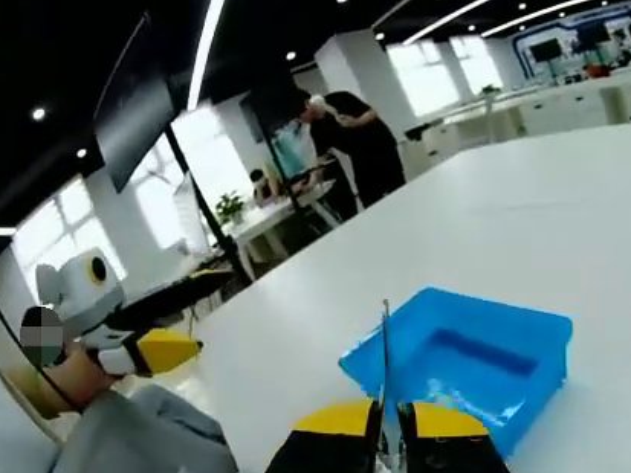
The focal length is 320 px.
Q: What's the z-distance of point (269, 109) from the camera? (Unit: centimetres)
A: Close to 191.6 cm.
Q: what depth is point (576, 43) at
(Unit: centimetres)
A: Estimated at 304.9 cm.
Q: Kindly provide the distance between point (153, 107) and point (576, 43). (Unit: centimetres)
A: I get 553.7 cm.
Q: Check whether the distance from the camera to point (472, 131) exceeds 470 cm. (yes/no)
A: No.
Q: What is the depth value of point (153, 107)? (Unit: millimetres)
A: Its depth is about 774 mm.
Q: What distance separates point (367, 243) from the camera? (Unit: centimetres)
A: Somewhere near 70.8 cm.
